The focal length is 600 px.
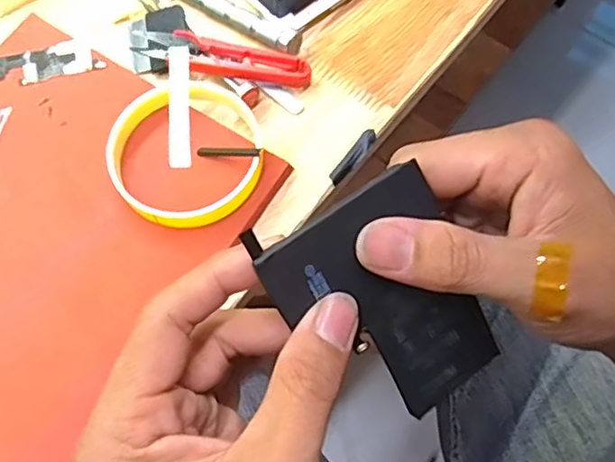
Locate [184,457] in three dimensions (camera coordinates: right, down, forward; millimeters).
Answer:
(-36, 66, 174)

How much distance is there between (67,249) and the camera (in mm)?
322

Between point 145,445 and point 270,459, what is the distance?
1.45 inches

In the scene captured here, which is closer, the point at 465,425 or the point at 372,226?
the point at 372,226

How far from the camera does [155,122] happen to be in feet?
1.120

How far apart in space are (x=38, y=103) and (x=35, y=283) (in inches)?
4.28

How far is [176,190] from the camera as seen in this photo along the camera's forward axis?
33.1cm

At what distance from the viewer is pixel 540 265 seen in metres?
0.191

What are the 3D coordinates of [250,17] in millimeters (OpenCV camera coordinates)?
(-35, -130, 364)

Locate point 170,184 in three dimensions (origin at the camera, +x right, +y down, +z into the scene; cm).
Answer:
(-7.6, -2.6, 33.2)

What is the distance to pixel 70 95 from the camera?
352mm

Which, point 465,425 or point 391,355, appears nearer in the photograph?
point 391,355

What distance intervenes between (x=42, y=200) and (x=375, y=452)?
0.738 meters

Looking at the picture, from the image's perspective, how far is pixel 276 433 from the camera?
170 mm

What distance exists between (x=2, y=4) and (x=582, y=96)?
1.023m

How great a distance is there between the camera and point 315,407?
0.176 meters

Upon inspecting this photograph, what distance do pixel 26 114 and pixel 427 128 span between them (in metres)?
0.748

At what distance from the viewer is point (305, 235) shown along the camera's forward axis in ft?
0.642

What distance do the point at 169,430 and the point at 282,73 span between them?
0.234 meters

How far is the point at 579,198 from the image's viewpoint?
0.202m

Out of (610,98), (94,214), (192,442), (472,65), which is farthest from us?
(610,98)

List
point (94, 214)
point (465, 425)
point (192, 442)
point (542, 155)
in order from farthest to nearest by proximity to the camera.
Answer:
1. point (465, 425)
2. point (94, 214)
3. point (542, 155)
4. point (192, 442)

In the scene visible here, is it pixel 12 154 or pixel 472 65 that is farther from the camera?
pixel 472 65
